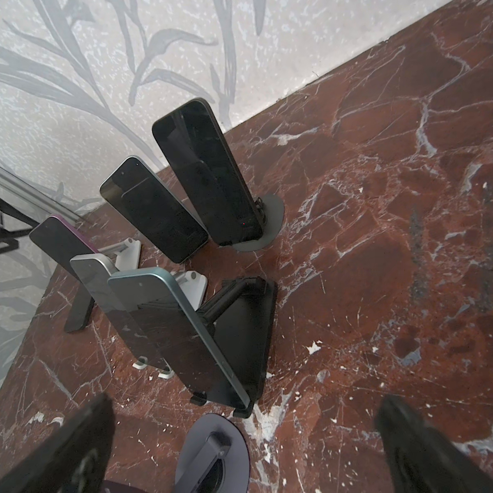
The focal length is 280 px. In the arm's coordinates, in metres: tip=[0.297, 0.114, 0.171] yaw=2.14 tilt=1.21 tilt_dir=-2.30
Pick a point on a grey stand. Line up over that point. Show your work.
Grey stand: pixel (212, 468)
Going straight down, the gripper lands at: (367, 441)
Error right in the image ≈ -0.137 m
Error up in the image ≈ -0.012 m
Image right, in the arm's axes = (cos(yaw), sin(yaw)) = (cos(2.14), sin(2.14)) = (-0.539, 0.842)
Image up, in the arm's axes = (-sin(yaw), cos(yaw)) = (-0.842, -0.539)
Move = error right × image right + error up × image up = -0.137 × (-0.539, 0.842) + (-0.012) × (-0.842, -0.539) = (0.084, -0.109) m
New position = tip + move = (0.297, 0.114) + (0.084, -0.109) = (0.381, 0.005) m
Distance to move = √(0.084² + (-0.109)²) = 0.138 m
Already lined up (within 0.02 m)? 0.138 ≥ 0.02, so no
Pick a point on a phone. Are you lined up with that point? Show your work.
Phone: pixel (133, 190)
Going straight down, the gripper lands at: (367, 441)
Error right in the image ≈ -0.193 m
Error up in the image ≈ 0.261 m
Image right, in the arm's axes = (cos(yaw), sin(yaw)) = (cos(2.14), sin(2.14)) = (-0.539, 0.842)
Image up, in the arm's axes = (-sin(yaw), cos(yaw)) = (-0.842, -0.539)
Move = error right × image right + error up × image up = -0.193 × (-0.539, 0.842) + 0.261 × (-0.842, -0.539) = (-0.116, -0.303) m
New position = tip + move = (0.297, 0.114) + (-0.116, -0.303) = (0.181, -0.189) m
Distance to move = √((-0.116)² + (-0.303)²) = 0.324 m
Lined up (within 0.02 m)? 0.324 ≥ 0.02, so no
